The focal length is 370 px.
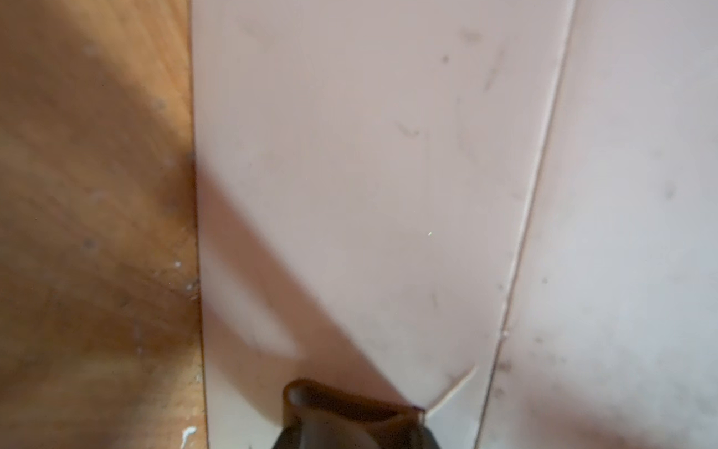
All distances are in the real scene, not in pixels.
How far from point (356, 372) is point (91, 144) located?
73 millimetres

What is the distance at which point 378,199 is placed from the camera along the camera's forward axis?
0.255 feet

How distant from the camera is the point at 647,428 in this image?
2.92 inches

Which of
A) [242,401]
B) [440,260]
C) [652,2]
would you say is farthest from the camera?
[242,401]

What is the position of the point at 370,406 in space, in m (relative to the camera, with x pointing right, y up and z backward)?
(0.003, -0.043, -0.093)

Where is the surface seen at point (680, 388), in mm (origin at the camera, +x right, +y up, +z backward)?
(59, -28, -69)

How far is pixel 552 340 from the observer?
7.6 cm

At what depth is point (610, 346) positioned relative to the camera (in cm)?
7.2

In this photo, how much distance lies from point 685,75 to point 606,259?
0.093 feet

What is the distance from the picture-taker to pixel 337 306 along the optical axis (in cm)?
9.0

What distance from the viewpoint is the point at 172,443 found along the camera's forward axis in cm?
9.8

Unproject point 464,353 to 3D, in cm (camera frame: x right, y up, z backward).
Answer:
(2.4, -2.7, -8.5)

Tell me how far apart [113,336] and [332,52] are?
0.225ft

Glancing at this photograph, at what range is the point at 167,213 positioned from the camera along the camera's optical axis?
8.4 centimetres

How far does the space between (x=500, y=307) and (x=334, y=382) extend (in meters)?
0.046

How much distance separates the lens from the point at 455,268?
0.256ft

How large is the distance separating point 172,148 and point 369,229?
47mm

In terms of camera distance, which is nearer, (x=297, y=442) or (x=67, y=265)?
(x=67, y=265)

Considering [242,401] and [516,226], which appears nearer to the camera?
[516,226]

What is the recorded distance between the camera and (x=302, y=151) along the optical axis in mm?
80

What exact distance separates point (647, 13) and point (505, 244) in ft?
0.126

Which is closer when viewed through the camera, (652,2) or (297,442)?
(652,2)

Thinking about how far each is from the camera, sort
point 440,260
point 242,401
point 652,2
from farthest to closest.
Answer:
1. point 242,401
2. point 440,260
3. point 652,2
